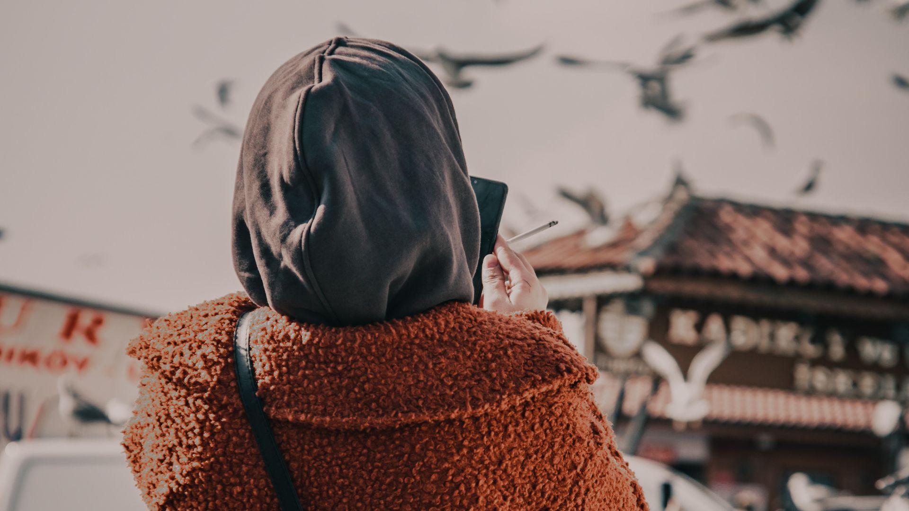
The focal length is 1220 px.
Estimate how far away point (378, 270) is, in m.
1.18
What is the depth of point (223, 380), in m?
1.23
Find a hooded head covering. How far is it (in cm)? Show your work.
Position in the image: (352, 190)
Opposite edges: (347, 37), (358, 324)
Size in pixels = √((358 − 347)² + (324 − 37)²) = 287 px
Real size ≈ 28.5 cm
Depth = focal length × real size / size in pixels = 1220 × 28.5 / 287 = 121.1 cm
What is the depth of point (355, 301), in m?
1.19
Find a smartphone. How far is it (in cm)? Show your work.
Position in the image: (487, 221)
Opposite edges: (478, 303), (491, 179)
Size in pixels = √((491 − 478)² + (303 − 179)²) = 125 px
Real size ≈ 14.8 cm
Depth = focal length × real size / size in pixels = 1220 × 14.8 / 125 = 144.4 cm
